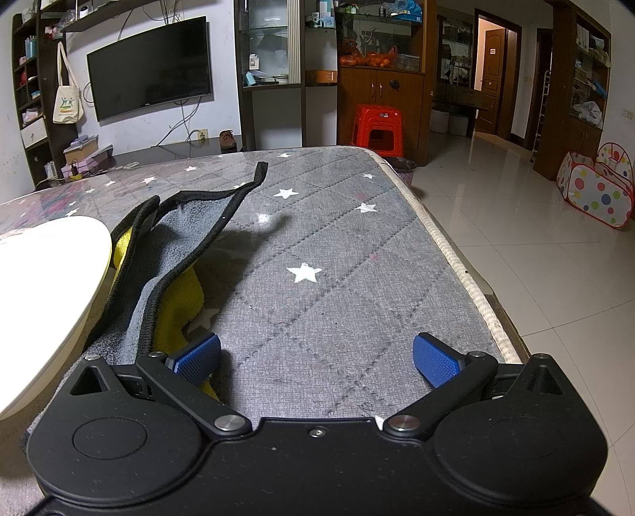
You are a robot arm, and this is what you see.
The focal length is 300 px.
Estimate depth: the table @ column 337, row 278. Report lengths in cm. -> 19.0 centimeters.
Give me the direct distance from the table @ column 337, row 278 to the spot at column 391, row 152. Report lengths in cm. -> 178.2 centimeters.
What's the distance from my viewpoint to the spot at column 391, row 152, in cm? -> 175.8 centimeters.
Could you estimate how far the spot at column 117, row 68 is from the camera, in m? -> 1.406 meters.
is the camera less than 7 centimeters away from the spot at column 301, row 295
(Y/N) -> N.
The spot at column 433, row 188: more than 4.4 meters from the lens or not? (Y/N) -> N.
